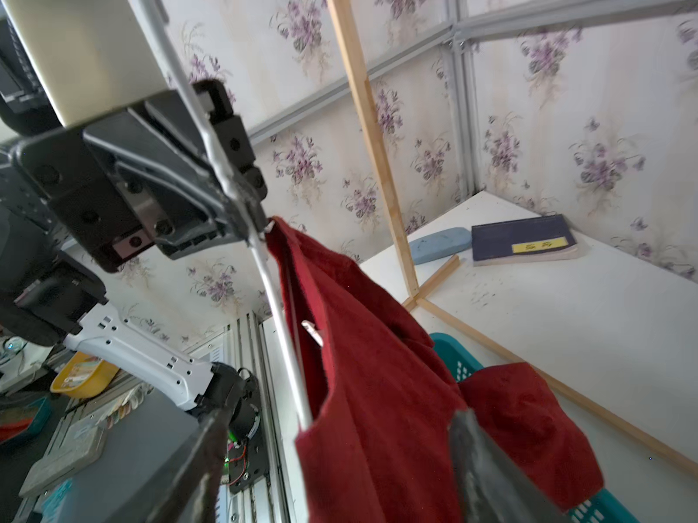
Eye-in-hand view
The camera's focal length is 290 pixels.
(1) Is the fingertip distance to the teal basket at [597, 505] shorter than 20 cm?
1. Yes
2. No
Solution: 2.
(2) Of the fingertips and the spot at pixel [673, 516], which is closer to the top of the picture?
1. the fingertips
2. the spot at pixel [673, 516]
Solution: 1.
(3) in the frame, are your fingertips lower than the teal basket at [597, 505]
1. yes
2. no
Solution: 2.
